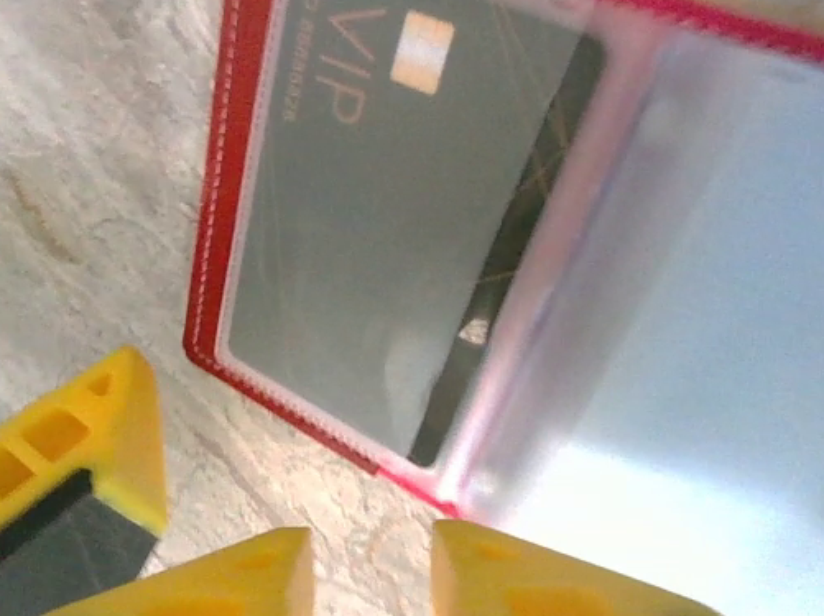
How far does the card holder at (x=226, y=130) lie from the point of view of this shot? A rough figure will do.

Measured from the camera, the card holder at (x=226, y=130) is 14 cm away.

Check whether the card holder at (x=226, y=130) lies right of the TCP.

no

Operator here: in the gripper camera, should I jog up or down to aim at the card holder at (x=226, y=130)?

In the wrist camera image, pointing straight at the card holder at (x=226, y=130) requires the gripper to move up.

